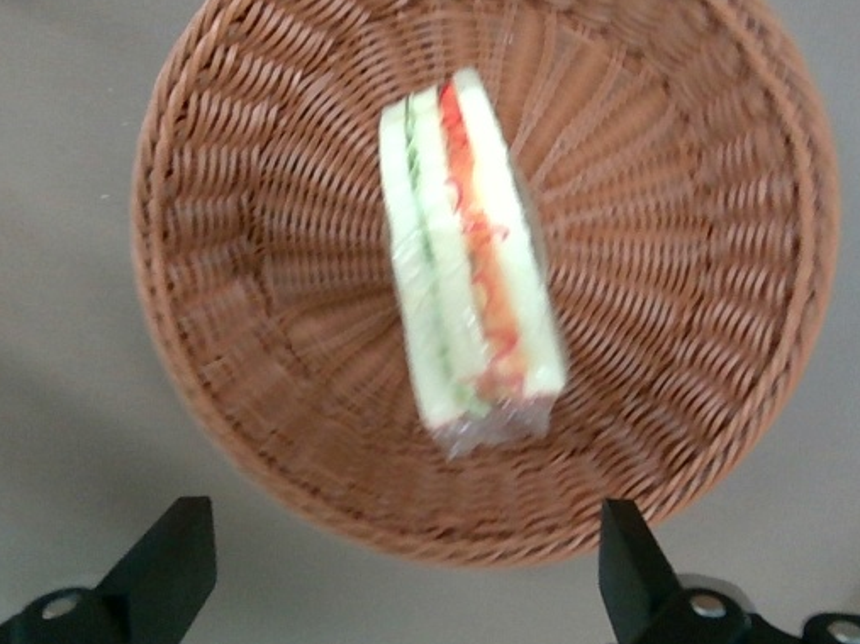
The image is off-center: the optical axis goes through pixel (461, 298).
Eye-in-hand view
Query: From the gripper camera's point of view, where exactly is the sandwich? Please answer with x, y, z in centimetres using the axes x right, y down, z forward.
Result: [0.3, -1.2, 22.7]
